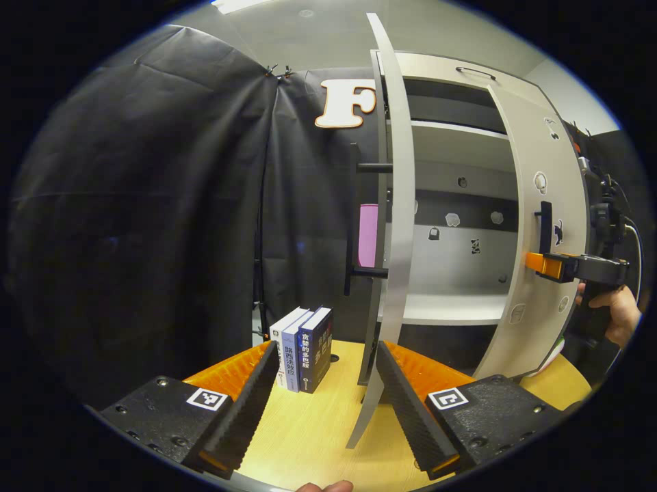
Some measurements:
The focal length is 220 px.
Prompt: For this image, determine the depth of the spot at x=230, y=326. Tell me briefly.
Response: 673 mm or so.

Prompt: Would you say the spot at x=358, y=342 or the spot at x=441, y=178 is farther from the camera? Answer in a sentence.
Response: That would be the spot at x=358, y=342.

Prompt: Depth check: is the spot at x=177, y=289 in front of the spot at x=463, y=173 from the camera's point of view?
Response: yep

Prompt: How far is the spot at x=505, y=268 from where the picture was taken? Tell me briefly.
Response: 540 mm from the camera.

Prompt: Give me the direct distance from the spot at x=441, y=178 to the spot at x=500, y=249. Tell me briefly.
Response: Best guess: 322 mm.

Prompt: What's the depth to the spot at x=500, y=249? Answer in a sentence.
Response: I'd estimate 541 mm.

Prompt: How far from the spot at x=505, y=268 is the spot at x=230, y=326? Tell me briefly.
Response: ~969 mm

